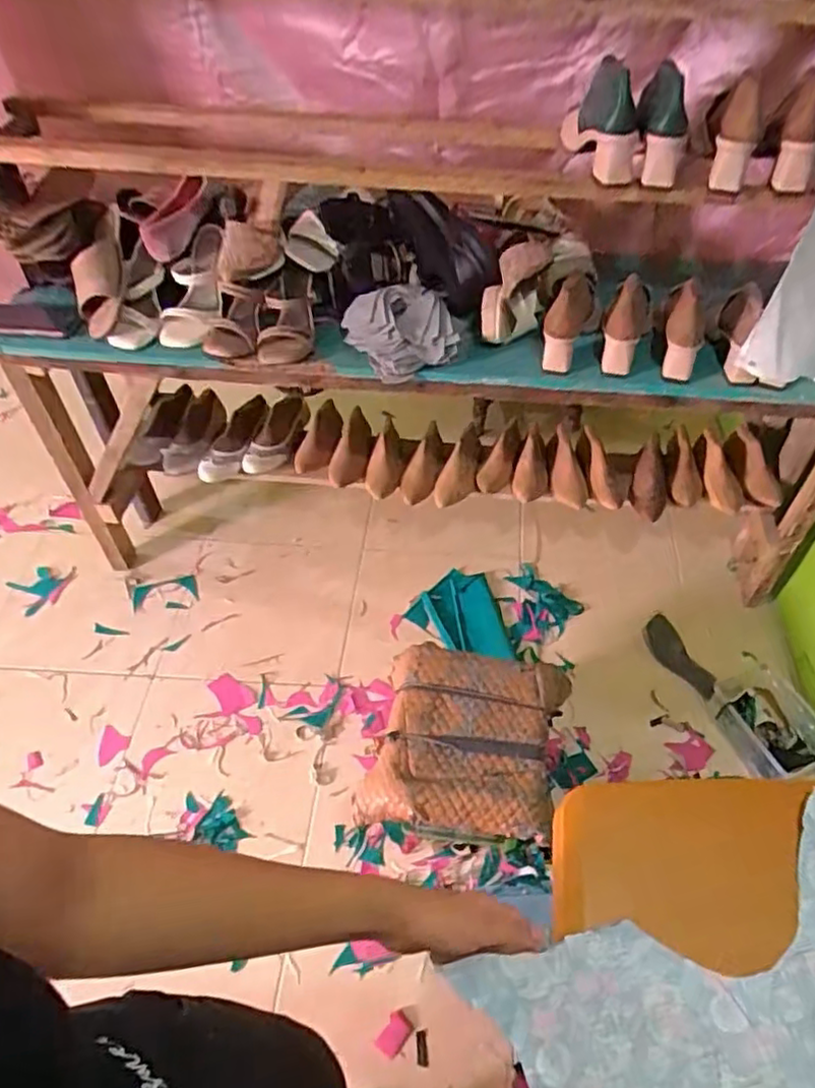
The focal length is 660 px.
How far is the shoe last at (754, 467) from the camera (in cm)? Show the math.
Edge pixels: (737, 427), (774, 511)
True size ~ 21.4 cm
Size in pixels = sqrt((774 - 737)**2 + (511 - 427)**2) = 92 px
Depth = focal length * true size / size in pixels = 660 * 21.4 / 92 = 153.5 cm
